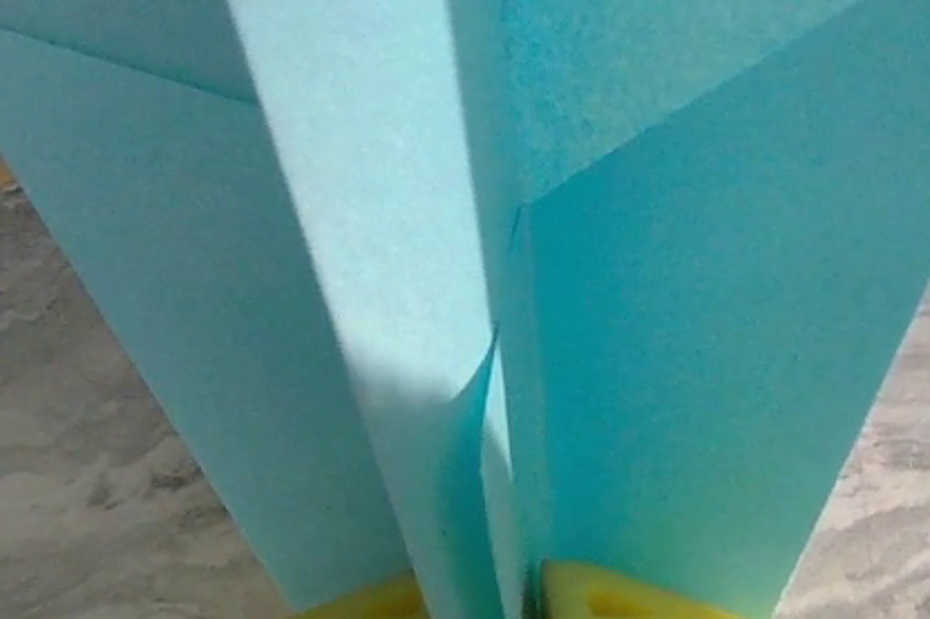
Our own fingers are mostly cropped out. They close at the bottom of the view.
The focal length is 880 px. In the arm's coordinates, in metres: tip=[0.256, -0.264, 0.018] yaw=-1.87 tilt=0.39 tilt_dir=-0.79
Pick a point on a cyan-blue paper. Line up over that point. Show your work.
Cyan-blue paper: at (689, 117)
Going straight down, the gripper lands at: (495, 595)
Gap right in the image ≈ 0.011 m
Gap up in the image ≈ 0.049 m
Image right, in the arm's axes = (cos(yaw), sin(yaw)) = (cos(-1.87), sin(-1.87)) = (-0.295, -0.956)
Image up, in the arm's axes = (-sin(yaw), cos(yaw)) = (0.956, -0.295)
Move = gap right × image right + gap up × image up = 0.011 × (-0.295, -0.956) + 0.049 × (0.956, -0.295) = (0.044, -0.025) m
Target = tip + move = (0.256, -0.264) + (0.044, -0.025) = (0.300, -0.289) m
Length of the move = √(0.044² + (-0.025)²) = 0.051 m
Lined up already (within 0.02 m)? 0.051 ≥ 0.02, so no
